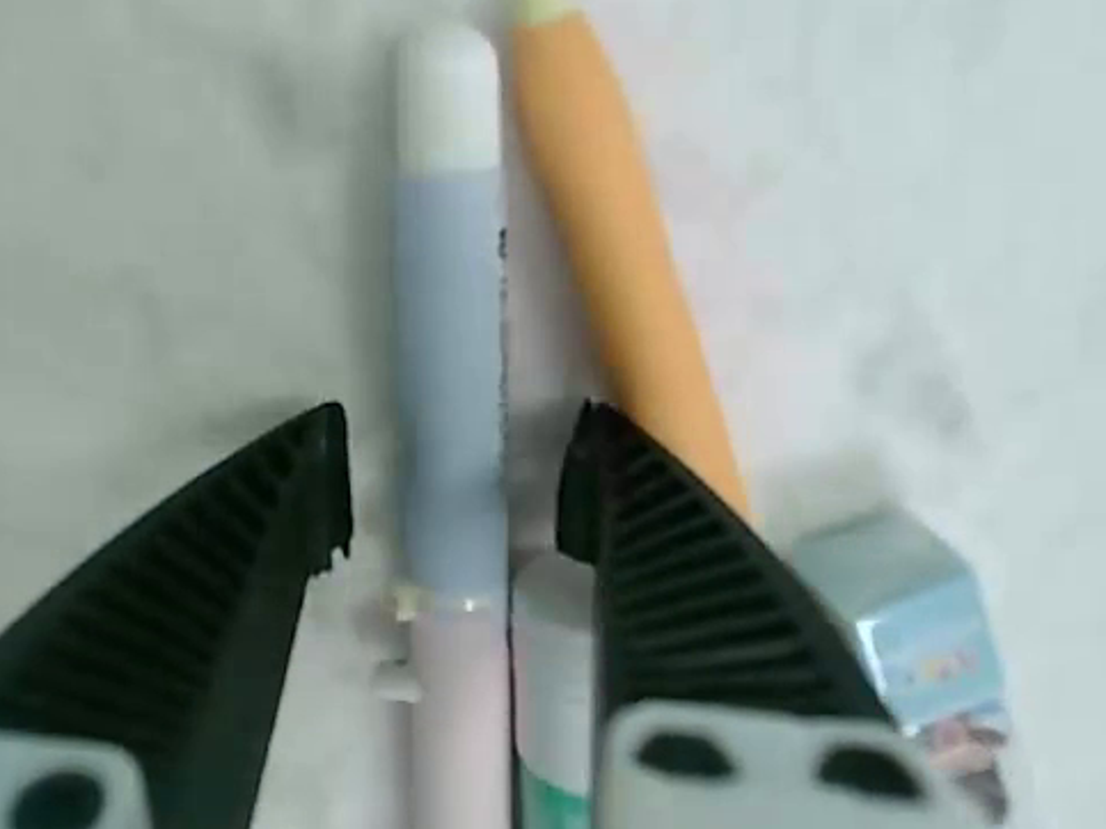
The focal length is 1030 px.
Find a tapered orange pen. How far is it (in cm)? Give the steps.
Pixel: (587, 154)
Opposite edges: (571, 265), (665, 233)
Size in the image = √((665 − 571)² + (265 − 233)²) = 99 px
Physical size ≈ 1.1 cm
Depth = focal length × physical size ÷ size in the image = 1030 × 1.1 ÷ 99 = 11.4 cm
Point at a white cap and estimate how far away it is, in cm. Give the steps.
Pixel: (449, 92)
Opposite edges: (445, 26), (449, 172)
Size in the image = √((449 − 445)² + (172 − 26)²) = 146 px
Physical size ≈ 1.6 cm
Depth = focal length × physical size ÷ size in the image = 1030 × 1.6 ÷ 146 = 11.3 cm
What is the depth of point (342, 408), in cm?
12.3
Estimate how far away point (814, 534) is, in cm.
12.9
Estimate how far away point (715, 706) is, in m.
0.08
